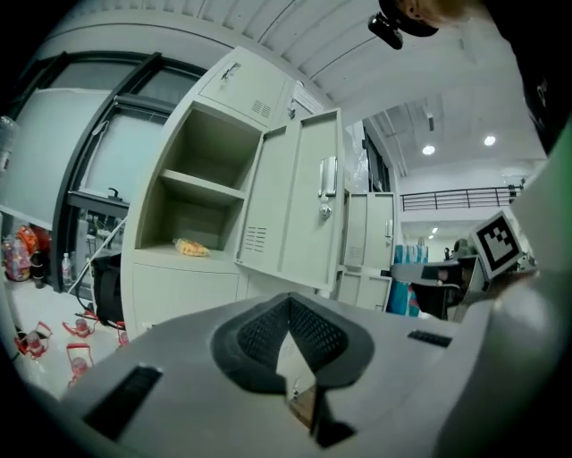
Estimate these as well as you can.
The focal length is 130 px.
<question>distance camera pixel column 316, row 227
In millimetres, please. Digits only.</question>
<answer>247</answer>
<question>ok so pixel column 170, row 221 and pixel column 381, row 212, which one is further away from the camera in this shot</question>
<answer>pixel column 381, row 212</answer>
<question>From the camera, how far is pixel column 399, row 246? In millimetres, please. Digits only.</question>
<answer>1323</answer>
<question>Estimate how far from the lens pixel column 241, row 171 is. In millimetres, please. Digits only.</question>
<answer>565</answer>
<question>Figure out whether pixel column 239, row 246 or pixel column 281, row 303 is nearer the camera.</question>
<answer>pixel column 281, row 303</answer>
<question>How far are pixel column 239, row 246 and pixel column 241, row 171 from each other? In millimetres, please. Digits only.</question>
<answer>382</answer>
